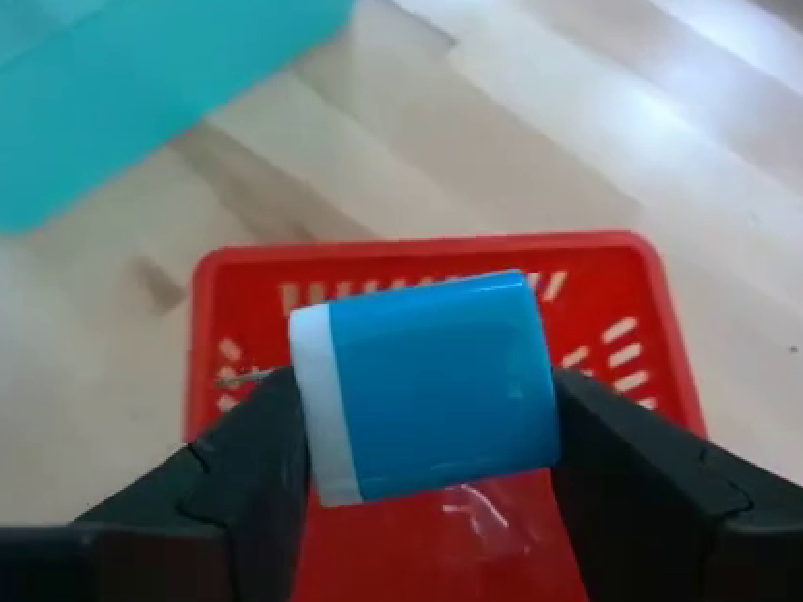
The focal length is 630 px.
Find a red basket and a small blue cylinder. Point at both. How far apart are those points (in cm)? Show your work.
Red basket: pixel (645, 366), depth ≈ 15.6 cm
Small blue cylinder: pixel (424, 391), depth ≈ 9.4 cm
Difference in the image plane ≈ 5.9 cm
Depth difference = 15.6 - 9.4 = 6.2 cm
Distance = √(difference in the image plane² + depth difference²) = √(5.9² + 6.2²) = 8.6 cm
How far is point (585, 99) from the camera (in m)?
0.25
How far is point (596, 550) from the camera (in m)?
0.09
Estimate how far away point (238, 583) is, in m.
0.06
